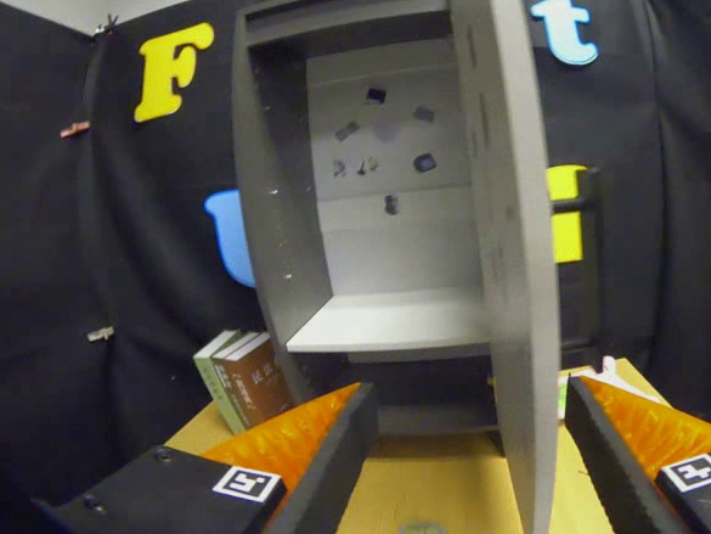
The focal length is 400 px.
The wooden worktop at (x=458, y=492) to point (x=622, y=4), how far (mm)? Reply in plain English.
Answer: Around 1629 mm, point to point.
Point (x=633, y=287) to point (x=390, y=273), how far (mm)? Reply in plain English.
Answer: Around 869 mm, point to point.
Point (x=242, y=467) to point (x=678, y=78), how far (mm)? Reply in plain English.
Answer: Around 1410 mm, point to point.
Point (x=463, y=168) to point (x=616, y=276), how far (mm)? Reply in plain English.
Answer: Around 752 mm, point to point.
